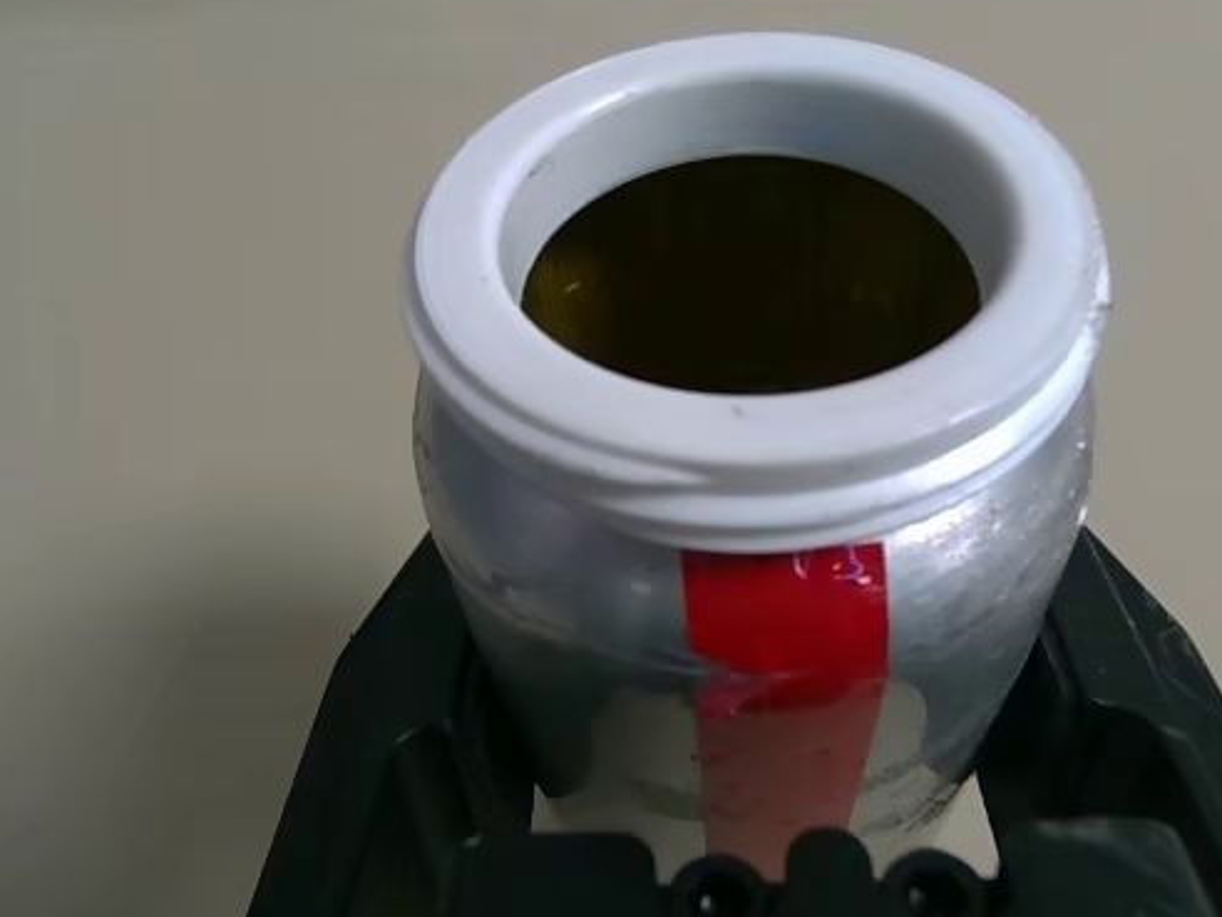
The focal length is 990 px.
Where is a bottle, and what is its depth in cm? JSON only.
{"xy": [758, 587], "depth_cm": 6.4}
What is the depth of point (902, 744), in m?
0.078
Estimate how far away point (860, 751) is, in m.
0.076
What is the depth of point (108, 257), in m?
0.252
